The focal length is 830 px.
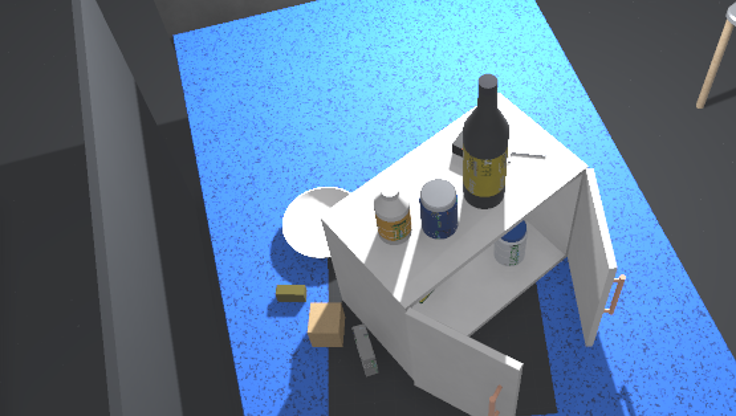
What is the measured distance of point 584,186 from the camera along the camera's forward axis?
152.5 centimetres

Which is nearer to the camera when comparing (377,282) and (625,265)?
(377,282)

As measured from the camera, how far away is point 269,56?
2181 millimetres

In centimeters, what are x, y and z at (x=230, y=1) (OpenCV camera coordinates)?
(-36.5, -54.8, 221.0)

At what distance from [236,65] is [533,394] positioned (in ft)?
3.75

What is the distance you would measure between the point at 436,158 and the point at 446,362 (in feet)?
1.23

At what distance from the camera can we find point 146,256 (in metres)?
1.89

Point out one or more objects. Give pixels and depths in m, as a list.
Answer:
- box (365, 350): 1.613 m
- bottle (393, 215): 1.370 m
- jar (512, 245): 1.677 m

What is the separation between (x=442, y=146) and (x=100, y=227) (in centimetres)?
66.2

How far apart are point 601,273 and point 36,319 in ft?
6.39

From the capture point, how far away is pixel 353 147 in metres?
1.99

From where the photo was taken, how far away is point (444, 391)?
1576 mm

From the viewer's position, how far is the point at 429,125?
6.582 ft

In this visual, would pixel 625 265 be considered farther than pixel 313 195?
No

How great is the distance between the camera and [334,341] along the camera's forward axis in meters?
1.69

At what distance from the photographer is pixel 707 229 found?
264.3 cm

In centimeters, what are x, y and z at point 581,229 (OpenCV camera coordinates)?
(41.6, 4.3, 158.8)

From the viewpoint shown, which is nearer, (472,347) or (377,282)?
(472,347)
